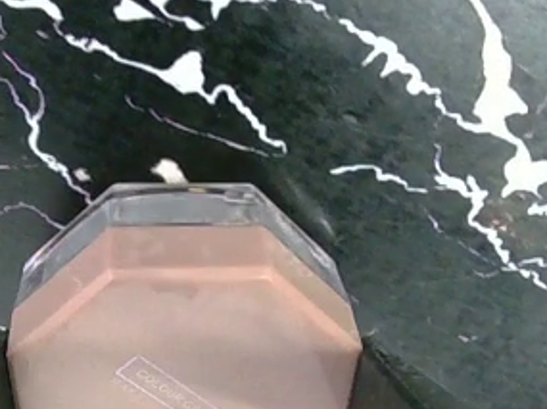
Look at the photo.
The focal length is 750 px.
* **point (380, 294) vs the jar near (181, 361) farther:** Point (380, 294)
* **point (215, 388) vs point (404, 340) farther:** Point (404, 340)
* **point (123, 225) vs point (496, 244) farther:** Point (496, 244)
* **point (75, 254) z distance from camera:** 12.8 cm
